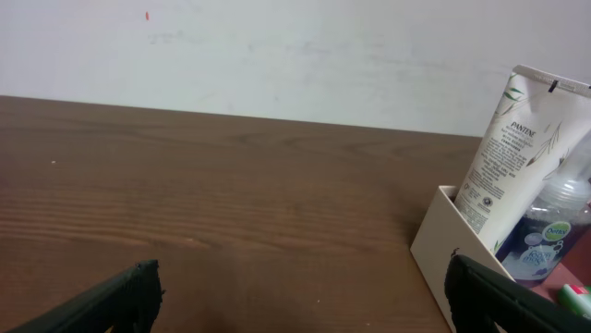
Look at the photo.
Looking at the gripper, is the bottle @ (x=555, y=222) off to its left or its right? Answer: right
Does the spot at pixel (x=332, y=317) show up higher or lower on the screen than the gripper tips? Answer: lower
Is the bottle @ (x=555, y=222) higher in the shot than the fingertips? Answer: yes
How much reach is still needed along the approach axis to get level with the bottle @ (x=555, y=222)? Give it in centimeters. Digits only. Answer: 14.5
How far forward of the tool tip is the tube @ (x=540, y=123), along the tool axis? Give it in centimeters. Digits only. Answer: 13.8
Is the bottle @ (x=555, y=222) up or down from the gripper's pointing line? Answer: down
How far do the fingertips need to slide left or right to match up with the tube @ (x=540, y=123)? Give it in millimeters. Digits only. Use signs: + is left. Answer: -178
